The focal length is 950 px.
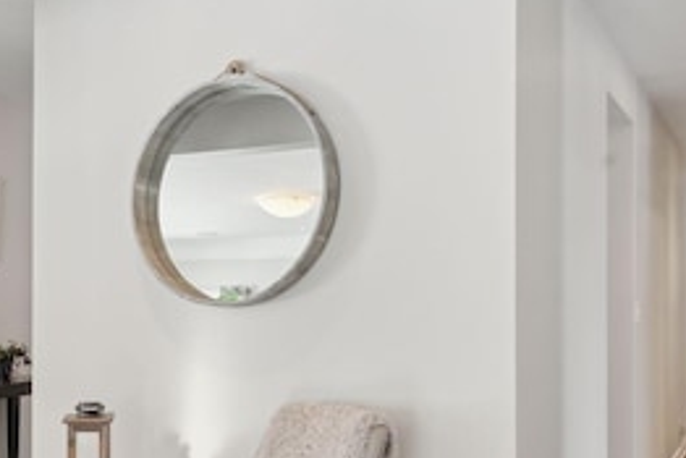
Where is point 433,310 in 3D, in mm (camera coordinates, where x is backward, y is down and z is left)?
(-2847, 241, -255)

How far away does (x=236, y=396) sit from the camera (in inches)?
123

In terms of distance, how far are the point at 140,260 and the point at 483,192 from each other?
1236 mm

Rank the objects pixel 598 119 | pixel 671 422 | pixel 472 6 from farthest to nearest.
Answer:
pixel 671 422 > pixel 598 119 > pixel 472 6

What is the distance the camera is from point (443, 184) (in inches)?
113

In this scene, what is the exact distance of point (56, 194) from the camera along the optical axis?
3.49 m

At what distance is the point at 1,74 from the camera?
15.5 ft

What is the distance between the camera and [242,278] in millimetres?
3107

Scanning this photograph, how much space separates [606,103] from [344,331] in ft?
6.24

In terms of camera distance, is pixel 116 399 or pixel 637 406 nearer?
pixel 116 399

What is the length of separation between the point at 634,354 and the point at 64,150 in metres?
3.14

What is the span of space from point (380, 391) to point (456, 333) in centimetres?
29

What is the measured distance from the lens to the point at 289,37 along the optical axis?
3118 mm

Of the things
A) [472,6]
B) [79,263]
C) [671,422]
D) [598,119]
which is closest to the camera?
[472,6]

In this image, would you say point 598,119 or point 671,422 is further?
point 671,422

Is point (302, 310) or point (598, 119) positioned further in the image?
point (598, 119)

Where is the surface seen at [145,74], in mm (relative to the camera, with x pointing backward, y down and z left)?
(-3347, -542, 700)

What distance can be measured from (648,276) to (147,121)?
11.0 feet

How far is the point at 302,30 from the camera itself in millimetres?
3103

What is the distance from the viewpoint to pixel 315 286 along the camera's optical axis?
3.02 metres

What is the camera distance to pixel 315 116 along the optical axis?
302cm

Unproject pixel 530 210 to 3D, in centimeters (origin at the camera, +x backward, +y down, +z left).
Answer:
(-292, -5, -53)

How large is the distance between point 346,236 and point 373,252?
103mm
